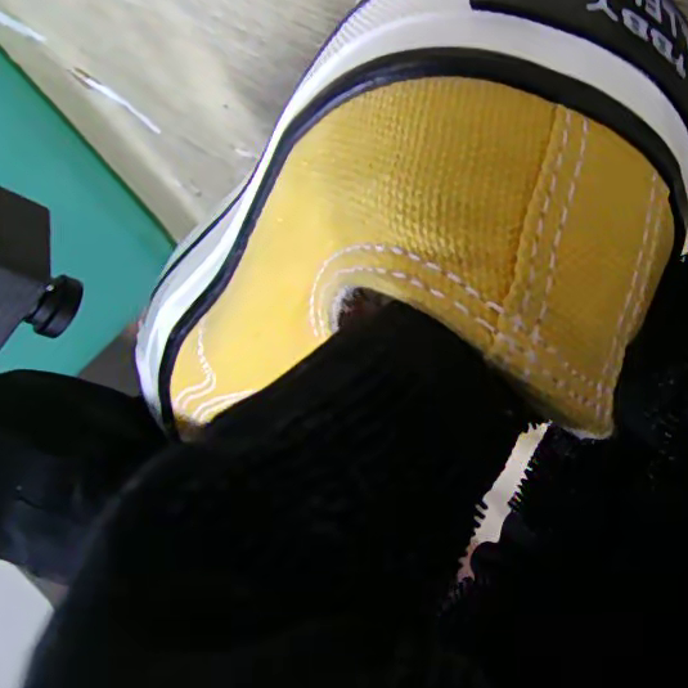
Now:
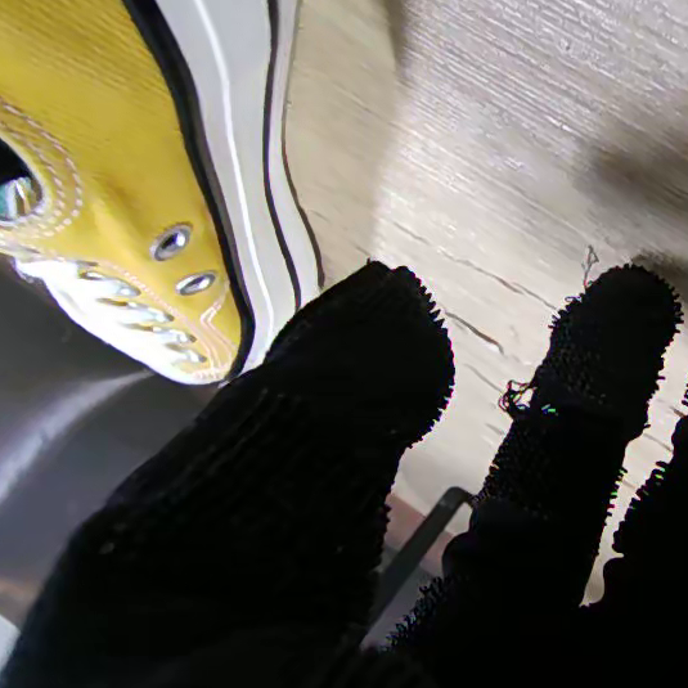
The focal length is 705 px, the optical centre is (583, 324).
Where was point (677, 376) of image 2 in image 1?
out of view
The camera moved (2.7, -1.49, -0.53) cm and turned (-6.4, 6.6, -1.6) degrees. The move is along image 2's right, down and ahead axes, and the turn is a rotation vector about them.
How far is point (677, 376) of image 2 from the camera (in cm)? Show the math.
In image 1: out of view, so can't triangulate
Depth by eye ≈ 14.7 cm
